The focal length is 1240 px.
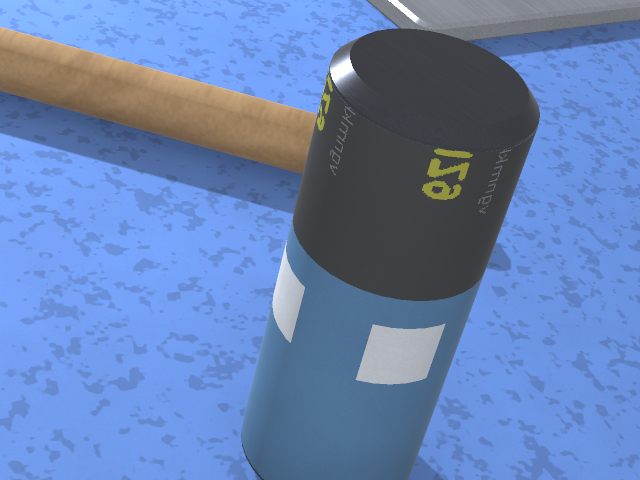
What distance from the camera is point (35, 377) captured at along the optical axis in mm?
380

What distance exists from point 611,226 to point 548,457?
0.150 metres

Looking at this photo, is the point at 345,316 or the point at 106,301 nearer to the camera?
the point at 345,316

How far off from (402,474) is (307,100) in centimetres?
23.3

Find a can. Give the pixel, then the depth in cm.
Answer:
(384,253), 30.2 cm

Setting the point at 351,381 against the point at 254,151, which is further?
the point at 254,151

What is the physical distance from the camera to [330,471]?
0.346m

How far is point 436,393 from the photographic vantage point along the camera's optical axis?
0.345 metres

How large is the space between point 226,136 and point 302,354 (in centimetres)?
17.5

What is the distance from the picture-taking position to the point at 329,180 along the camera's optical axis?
303 mm

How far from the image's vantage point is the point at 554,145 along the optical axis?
0.566 meters

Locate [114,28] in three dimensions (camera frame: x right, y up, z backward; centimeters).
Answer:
(-9.4, 9.6, -56.7)

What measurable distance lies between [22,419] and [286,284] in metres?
0.095

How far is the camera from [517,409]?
415mm

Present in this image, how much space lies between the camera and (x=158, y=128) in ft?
1.611

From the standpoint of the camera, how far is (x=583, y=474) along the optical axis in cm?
39.7

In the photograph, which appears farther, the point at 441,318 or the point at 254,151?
the point at 254,151

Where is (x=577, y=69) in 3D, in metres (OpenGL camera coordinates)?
(0.131, 0.087, -0.635)
